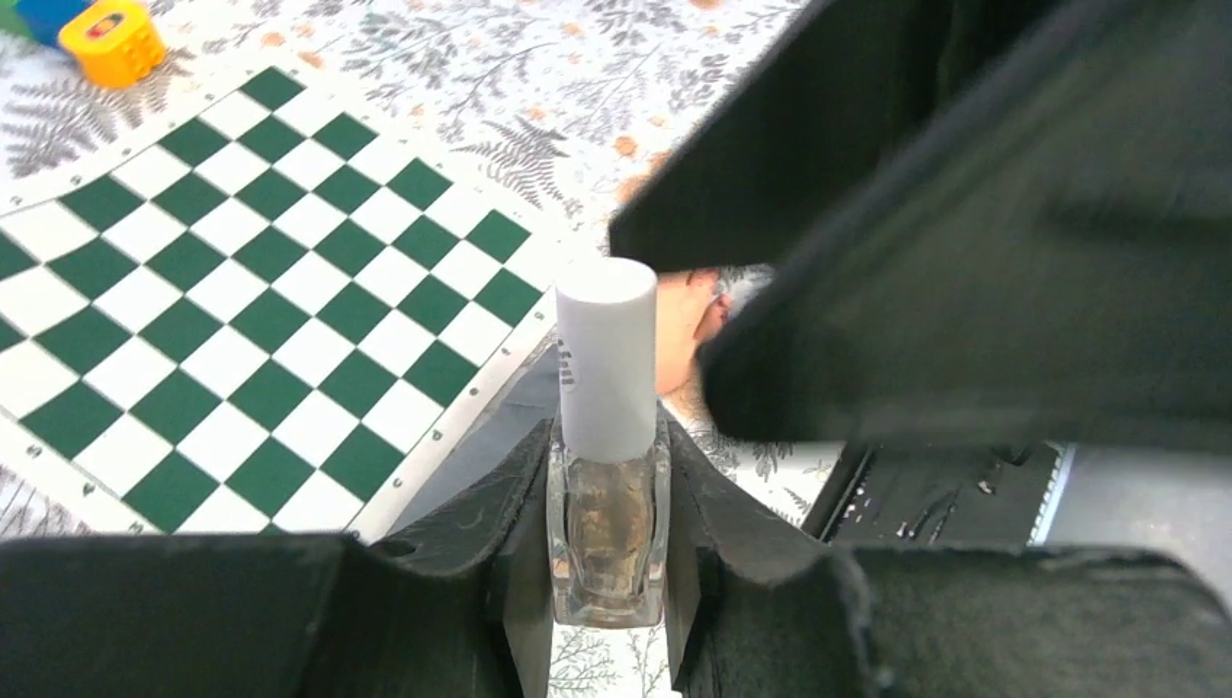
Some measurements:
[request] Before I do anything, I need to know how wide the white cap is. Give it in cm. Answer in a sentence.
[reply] It's about 1.4cm across.
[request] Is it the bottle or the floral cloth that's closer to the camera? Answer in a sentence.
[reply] The bottle is nearer.
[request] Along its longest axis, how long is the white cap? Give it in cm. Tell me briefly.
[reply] around 3.3cm
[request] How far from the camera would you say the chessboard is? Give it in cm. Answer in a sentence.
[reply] Its depth is about 41.2cm.
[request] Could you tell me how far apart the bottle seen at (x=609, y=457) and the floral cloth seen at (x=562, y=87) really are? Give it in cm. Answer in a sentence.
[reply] It's about 51.4cm.
